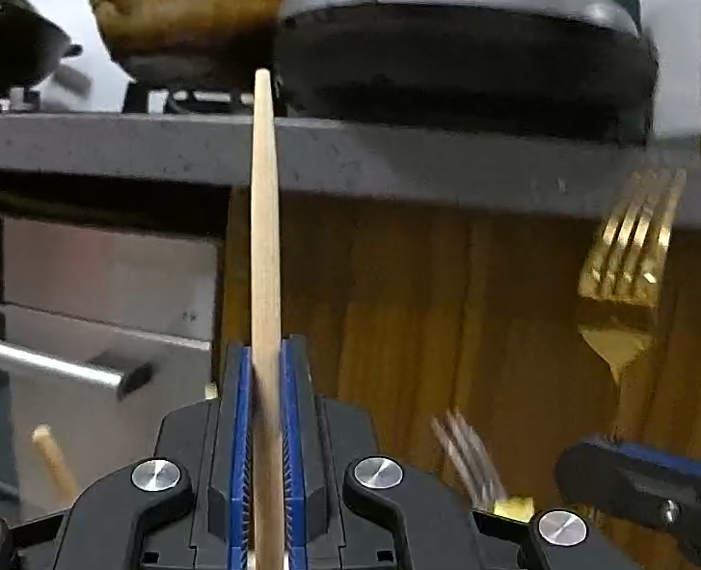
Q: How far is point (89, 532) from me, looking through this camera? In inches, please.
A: 2.6
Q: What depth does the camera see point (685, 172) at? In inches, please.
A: 13.0
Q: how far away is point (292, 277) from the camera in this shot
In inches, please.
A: 16.1
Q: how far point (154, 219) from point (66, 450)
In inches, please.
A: 8.8
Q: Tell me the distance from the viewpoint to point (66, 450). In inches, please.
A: 18.5
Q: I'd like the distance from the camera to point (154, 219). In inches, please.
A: 17.8
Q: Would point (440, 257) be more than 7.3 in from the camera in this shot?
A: Yes.
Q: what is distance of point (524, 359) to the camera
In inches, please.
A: 15.5
